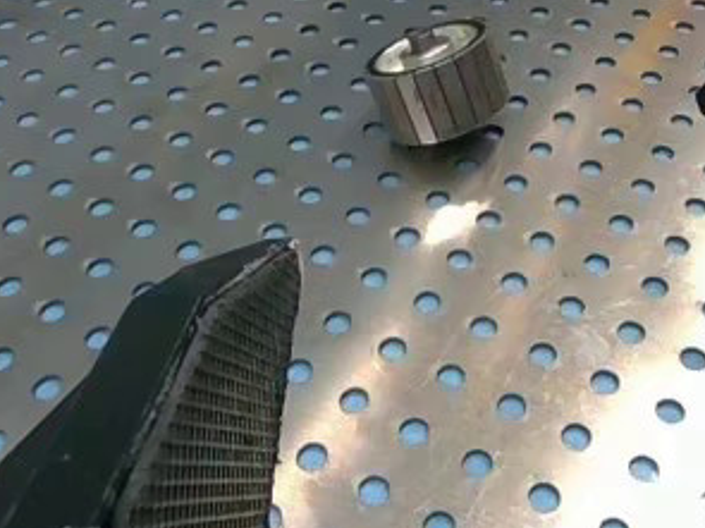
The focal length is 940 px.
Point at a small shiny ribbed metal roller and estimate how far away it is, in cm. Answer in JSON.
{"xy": [433, 82], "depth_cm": 24.2}
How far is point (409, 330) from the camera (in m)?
0.217
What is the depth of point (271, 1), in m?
0.320
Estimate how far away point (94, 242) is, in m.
0.239
